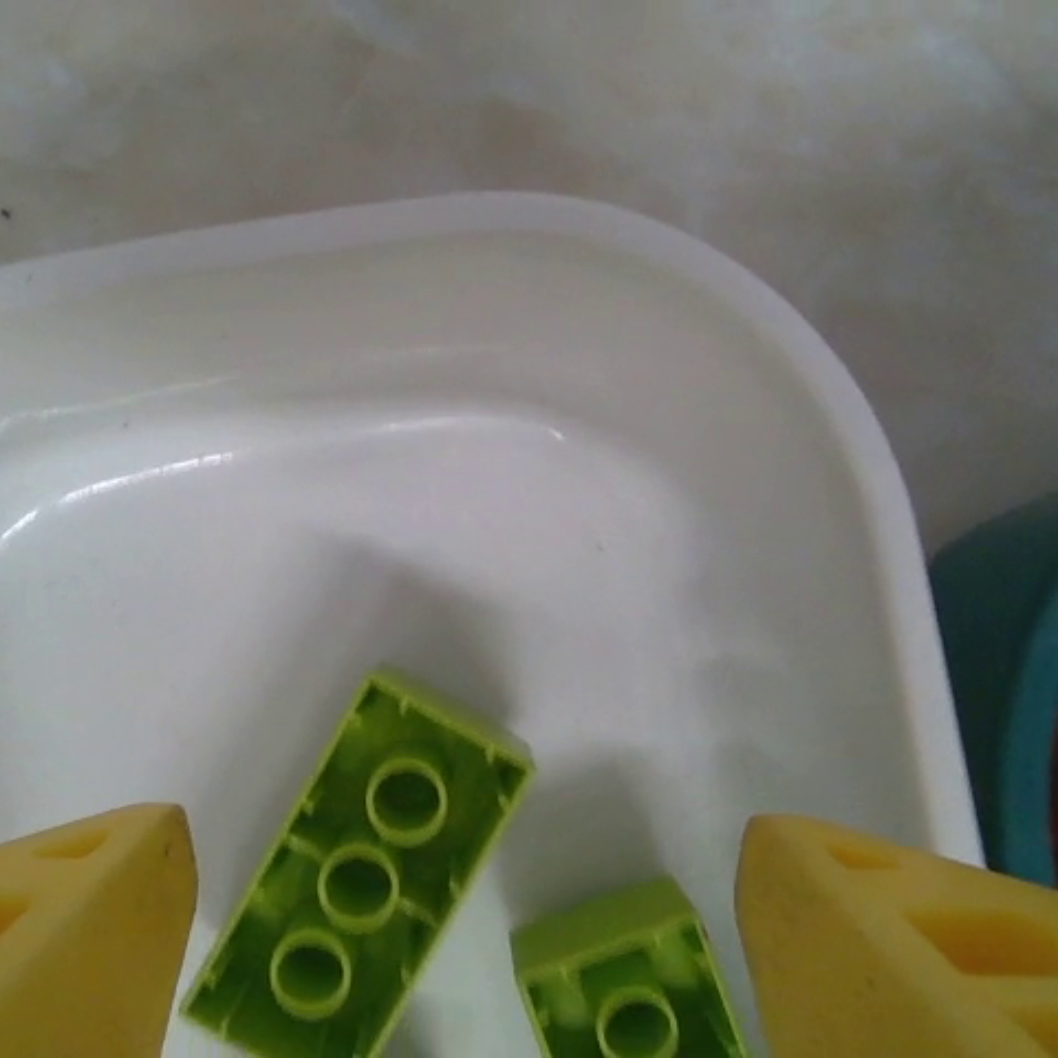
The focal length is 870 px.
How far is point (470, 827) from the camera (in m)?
0.143
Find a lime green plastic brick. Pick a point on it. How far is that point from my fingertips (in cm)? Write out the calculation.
Where the fingertips would meet: pixel (469, 852), depth ≈ 9.4 cm
Lime green plastic brick: pixel (380, 849), depth ≈ 13.9 cm
Forward = object depth - fingertip depth = 13.9 - 9.4 = 4.5 cm
Right of the fingertips ≈ -1.4 cm
Down from the fingertips ≈ 1.6 cm
Distance = √(forward² + right² + down²) = √(4.5² + (-1.4)² + 1.6²) = 5.0 cm
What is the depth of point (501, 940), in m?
0.160
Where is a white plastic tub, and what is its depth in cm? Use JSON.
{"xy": [115, 505], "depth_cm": 15.8}
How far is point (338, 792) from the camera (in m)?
0.144
